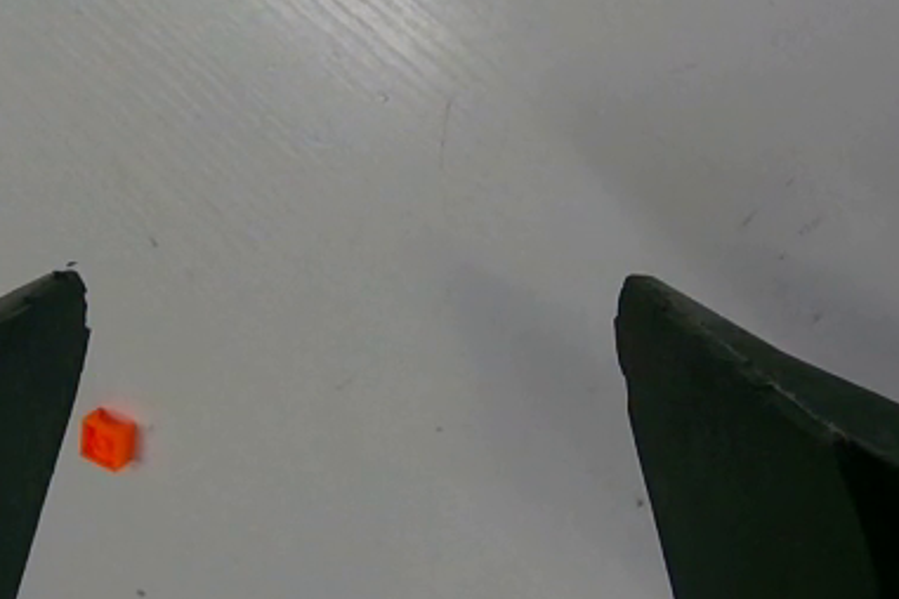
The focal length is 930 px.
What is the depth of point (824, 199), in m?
0.212
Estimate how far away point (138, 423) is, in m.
0.318
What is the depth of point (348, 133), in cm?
25.8
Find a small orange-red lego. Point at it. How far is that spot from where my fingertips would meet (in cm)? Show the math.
Where the fingertips would meet: at (346, 294), depth ≈ 14.9 cm
Small orange-red lego: at (112, 437), depth ≈ 31.6 cm
Forward = object depth - fingertip depth = 31.6 - 14.9 = 16.7 cm
Right of the fingertips ≈ -8.6 cm
Down from the fingertips ≈ 7.0 cm
Distance = √(forward² + right² + down²) = √(16.7² + (-8.6)² + 7.0²) = 20.0 cm
